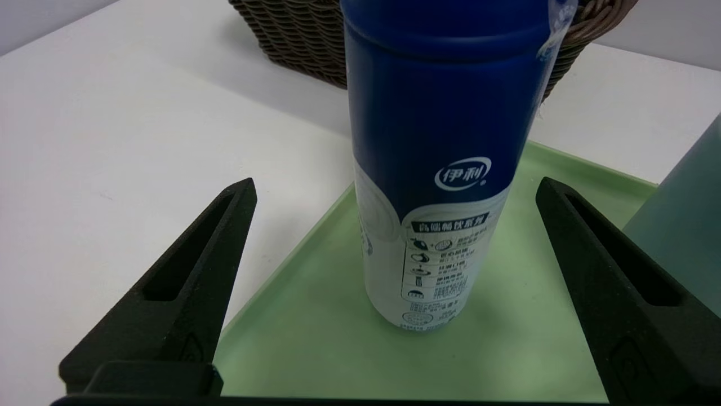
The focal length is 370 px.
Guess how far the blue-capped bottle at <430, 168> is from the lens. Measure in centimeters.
8.5cm.
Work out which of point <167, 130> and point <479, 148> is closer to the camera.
Point <479, 148>.
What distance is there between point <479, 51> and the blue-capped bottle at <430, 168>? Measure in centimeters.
2.9cm.
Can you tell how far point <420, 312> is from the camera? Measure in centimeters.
15.0cm.
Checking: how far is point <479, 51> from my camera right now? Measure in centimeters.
6.2cm.
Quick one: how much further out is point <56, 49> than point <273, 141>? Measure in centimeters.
10.9cm.
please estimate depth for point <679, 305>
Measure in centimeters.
7.2cm.
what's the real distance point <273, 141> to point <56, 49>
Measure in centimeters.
30.0cm.
